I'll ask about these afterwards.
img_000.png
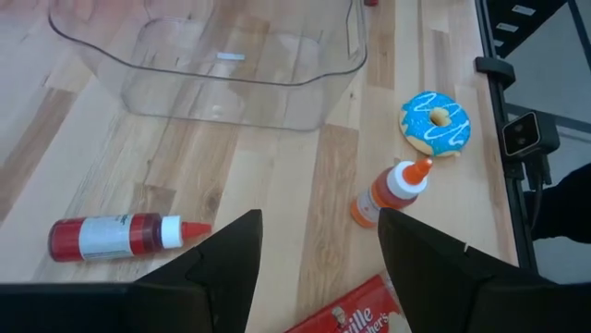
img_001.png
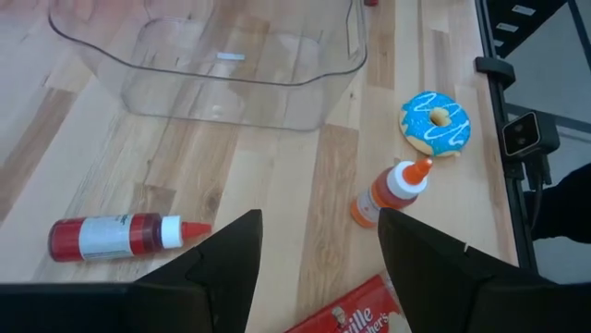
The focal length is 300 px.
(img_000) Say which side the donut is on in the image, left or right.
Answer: right
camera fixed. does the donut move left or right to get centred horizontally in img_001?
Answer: left
